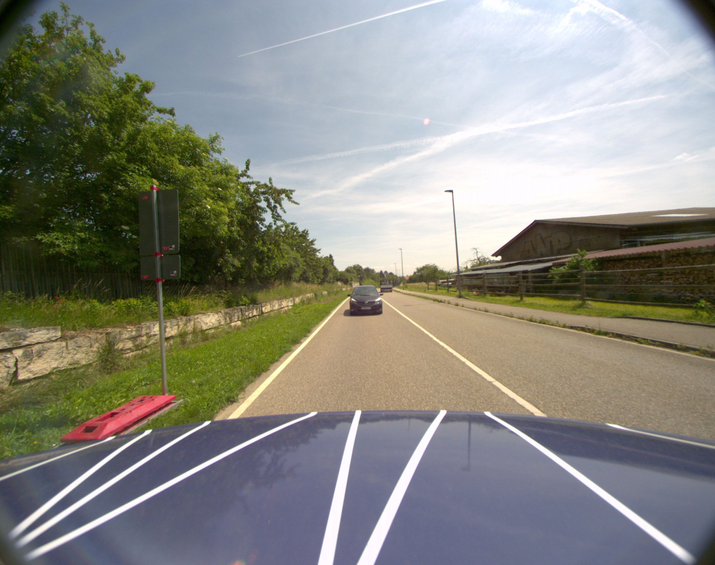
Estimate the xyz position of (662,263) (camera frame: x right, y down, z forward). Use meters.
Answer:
(12.55, -0.91, 10.37)

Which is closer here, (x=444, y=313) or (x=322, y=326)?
(x=322, y=326)

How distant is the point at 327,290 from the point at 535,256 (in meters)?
24.6

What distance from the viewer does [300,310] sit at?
1712cm

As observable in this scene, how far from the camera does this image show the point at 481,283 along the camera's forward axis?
741 inches

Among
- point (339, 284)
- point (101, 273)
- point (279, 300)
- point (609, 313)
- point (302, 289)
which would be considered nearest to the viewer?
point (101, 273)

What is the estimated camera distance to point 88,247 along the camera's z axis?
6.13m

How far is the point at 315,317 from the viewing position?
12.7m

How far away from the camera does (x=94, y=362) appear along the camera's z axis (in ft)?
14.9

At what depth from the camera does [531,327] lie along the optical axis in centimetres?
828

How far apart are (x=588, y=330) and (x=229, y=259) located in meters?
11.7

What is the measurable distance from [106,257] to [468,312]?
13.7 meters

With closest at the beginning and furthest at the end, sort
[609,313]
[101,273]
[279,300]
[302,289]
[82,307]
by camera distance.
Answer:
[82,307]
[101,273]
[609,313]
[279,300]
[302,289]

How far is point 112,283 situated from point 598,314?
1545 cm

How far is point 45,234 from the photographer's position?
19.0 ft

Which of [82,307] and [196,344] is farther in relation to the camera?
[196,344]

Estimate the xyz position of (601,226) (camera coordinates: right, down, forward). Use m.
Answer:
(17.34, -4.20, 17.93)

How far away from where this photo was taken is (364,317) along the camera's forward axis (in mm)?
12530

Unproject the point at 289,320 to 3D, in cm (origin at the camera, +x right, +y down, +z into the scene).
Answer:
(-347, 175, 1258)

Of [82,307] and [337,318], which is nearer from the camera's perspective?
[82,307]

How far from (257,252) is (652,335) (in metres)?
12.2

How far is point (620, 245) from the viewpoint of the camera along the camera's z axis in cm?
1710

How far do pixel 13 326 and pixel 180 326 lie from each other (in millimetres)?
2884
